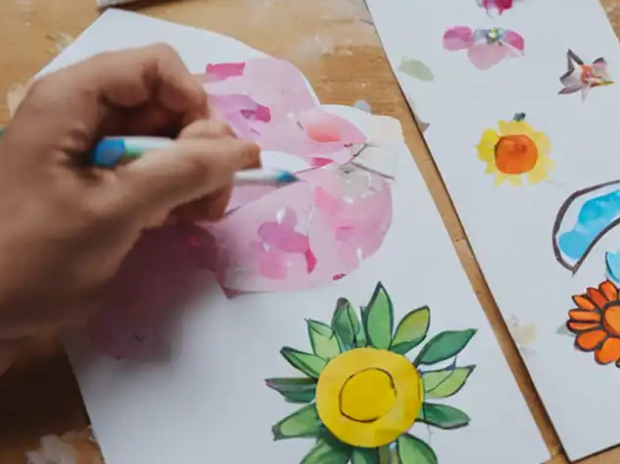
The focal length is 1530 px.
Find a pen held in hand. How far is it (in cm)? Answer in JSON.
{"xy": [146, 143], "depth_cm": 71.7}
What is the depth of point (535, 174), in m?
0.792
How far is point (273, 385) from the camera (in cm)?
74.4
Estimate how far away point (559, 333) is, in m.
0.759
